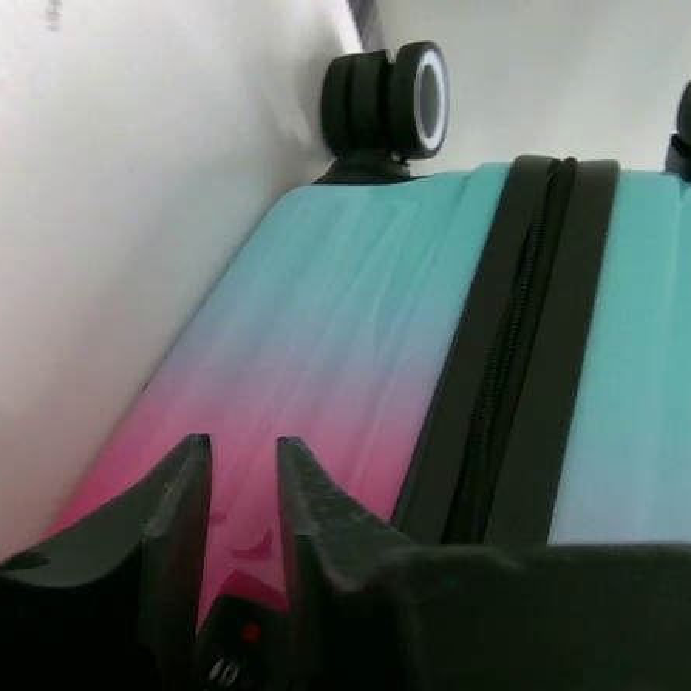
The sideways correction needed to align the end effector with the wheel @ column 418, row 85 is 0.08 metres right.
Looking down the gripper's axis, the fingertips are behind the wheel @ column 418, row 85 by 0.21 metres.
